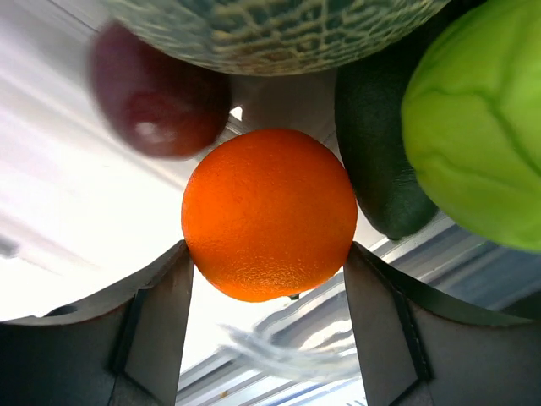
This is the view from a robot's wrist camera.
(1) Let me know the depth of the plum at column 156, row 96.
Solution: 12.3 cm.
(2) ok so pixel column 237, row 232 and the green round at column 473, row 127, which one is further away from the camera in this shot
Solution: Pixel column 237, row 232.
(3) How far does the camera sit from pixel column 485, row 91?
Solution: 6.5 cm.
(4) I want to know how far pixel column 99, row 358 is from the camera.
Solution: 6.5 cm.
